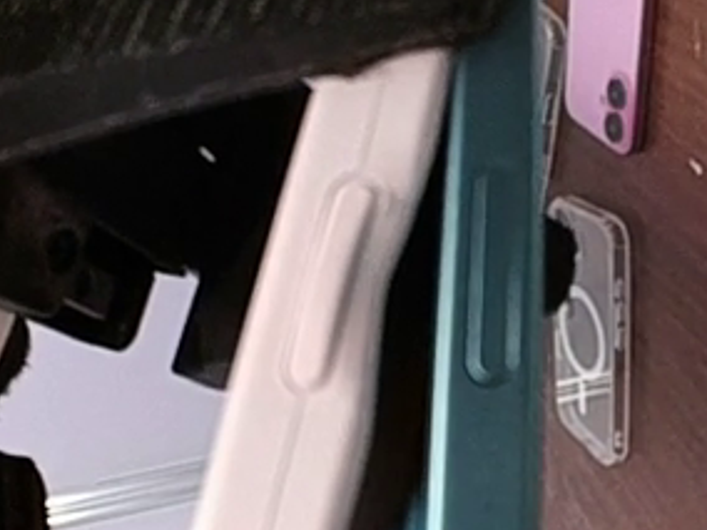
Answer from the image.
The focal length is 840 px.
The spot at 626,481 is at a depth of 18.3 in.
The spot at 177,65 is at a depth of 2.8 in.
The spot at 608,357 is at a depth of 17.5 in.
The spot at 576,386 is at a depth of 19.4 in.
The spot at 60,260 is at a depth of 5.4 in.
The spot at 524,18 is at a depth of 3.0 in.
